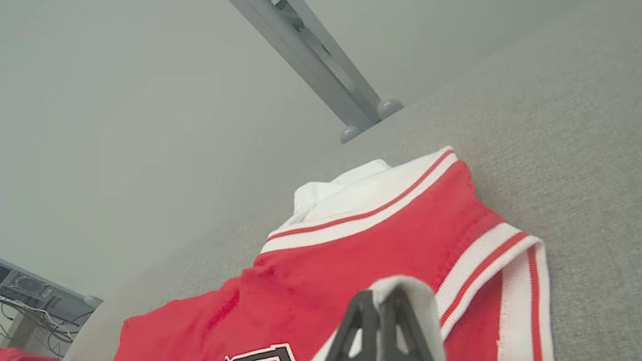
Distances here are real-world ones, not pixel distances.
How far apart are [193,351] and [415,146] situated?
21.5 centimetres

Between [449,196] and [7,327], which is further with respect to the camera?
[7,327]

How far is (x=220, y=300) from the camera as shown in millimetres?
305

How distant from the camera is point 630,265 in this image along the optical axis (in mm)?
148

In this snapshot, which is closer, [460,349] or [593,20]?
[460,349]

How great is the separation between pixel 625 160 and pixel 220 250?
0.324 metres

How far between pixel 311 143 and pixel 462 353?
59.1 cm

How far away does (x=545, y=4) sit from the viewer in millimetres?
548

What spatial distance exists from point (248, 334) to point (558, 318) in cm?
18.0

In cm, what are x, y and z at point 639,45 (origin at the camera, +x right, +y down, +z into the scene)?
(17.5, -7.6, 22.7)

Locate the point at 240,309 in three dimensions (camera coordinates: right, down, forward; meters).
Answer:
(-0.055, 0.087, 0.284)

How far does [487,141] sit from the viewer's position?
0.261 m

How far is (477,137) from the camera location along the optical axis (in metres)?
0.270

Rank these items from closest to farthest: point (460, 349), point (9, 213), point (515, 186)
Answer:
point (460, 349) < point (515, 186) < point (9, 213)

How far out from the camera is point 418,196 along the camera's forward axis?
216 millimetres

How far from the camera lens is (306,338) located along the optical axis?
0.728 feet

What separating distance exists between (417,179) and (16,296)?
52.46 inches

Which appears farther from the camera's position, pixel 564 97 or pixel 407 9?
pixel 407 9

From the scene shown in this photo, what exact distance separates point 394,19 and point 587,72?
39.4cm

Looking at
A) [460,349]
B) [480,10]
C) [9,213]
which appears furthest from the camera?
[9,213]

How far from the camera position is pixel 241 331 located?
0.861 feet

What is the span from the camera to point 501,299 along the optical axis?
0.555 ft

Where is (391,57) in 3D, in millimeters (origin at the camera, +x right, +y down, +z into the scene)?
(102, -173, 635)
